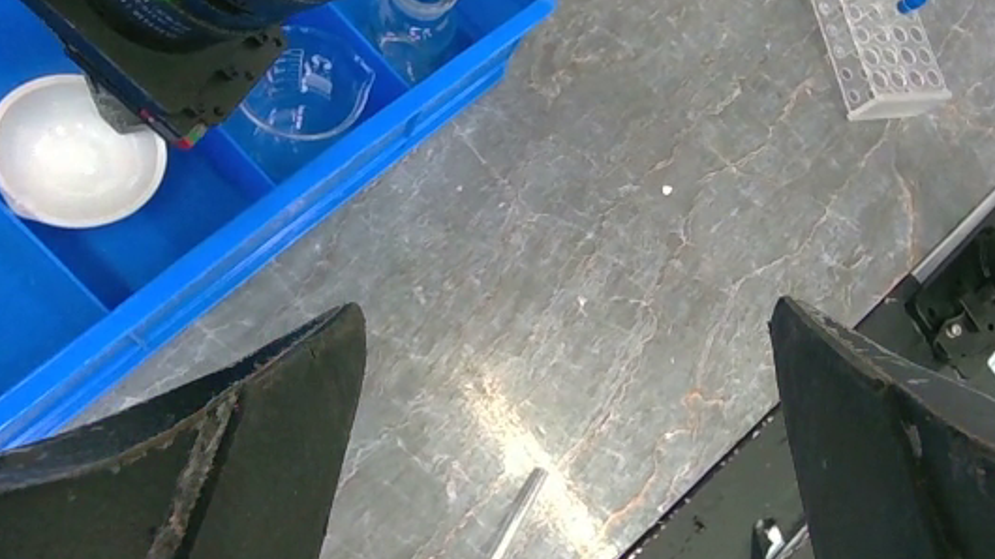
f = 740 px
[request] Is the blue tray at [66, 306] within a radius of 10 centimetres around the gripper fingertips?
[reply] no
